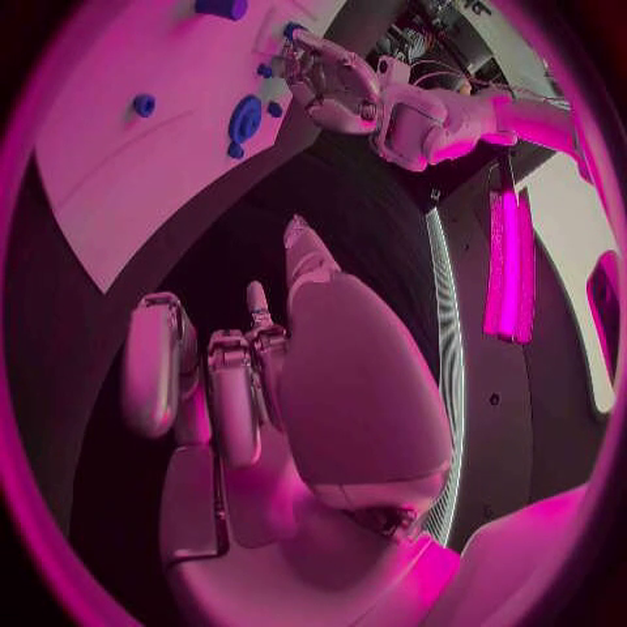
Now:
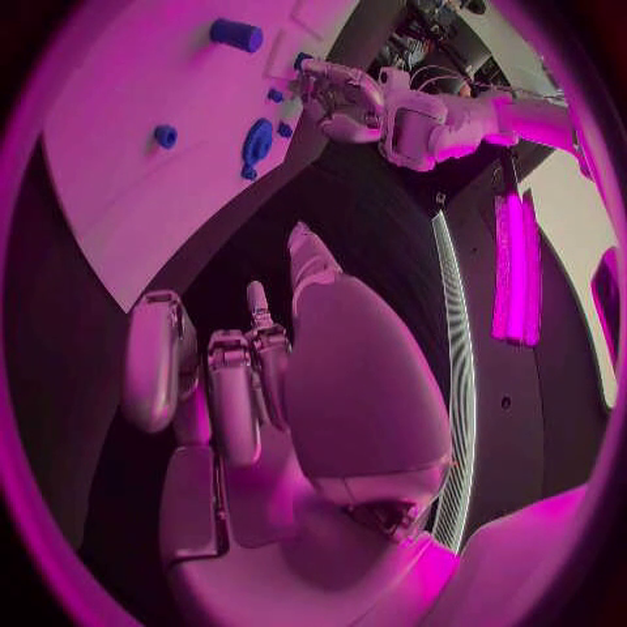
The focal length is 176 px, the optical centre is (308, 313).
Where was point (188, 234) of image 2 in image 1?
[171, 211]
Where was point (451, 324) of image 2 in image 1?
[441, 318]
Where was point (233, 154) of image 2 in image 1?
[218, 130]
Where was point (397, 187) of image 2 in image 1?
[392, 180]
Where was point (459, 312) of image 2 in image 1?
[449, 308]
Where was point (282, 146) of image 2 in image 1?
[272, 127]
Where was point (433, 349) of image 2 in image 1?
[423, 344]
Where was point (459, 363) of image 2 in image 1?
[448, 358]
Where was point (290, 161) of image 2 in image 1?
[281, 145]
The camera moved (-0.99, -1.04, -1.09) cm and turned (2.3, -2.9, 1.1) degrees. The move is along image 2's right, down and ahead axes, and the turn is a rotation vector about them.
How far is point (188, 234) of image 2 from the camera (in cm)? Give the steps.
Same point in image 1: (171, 211)
Lens distortion: too large to triangulate
Depth ≈ 20.1 cm
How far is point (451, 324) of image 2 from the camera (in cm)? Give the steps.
Same point in image 1: (441, 318)
Lens distortion: too large to triangulate
Depth ≈ 142.7 cm
